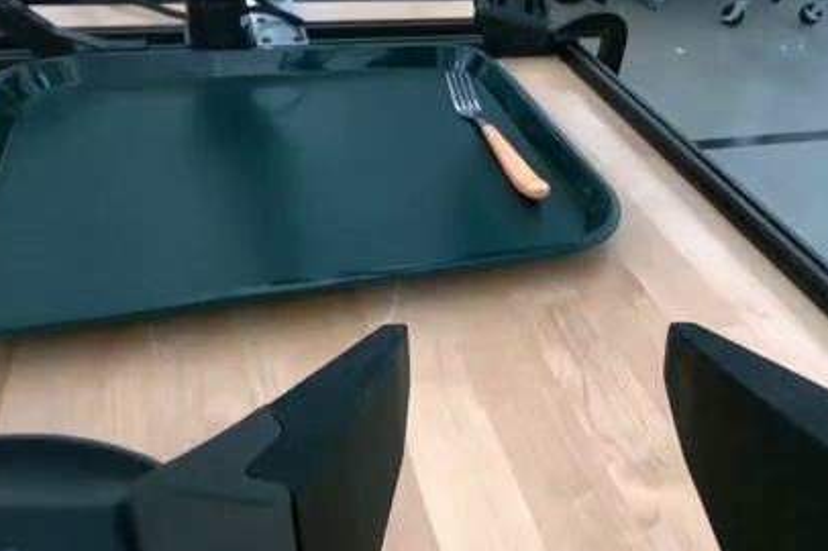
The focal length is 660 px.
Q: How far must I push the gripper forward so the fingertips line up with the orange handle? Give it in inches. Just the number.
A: 14.8
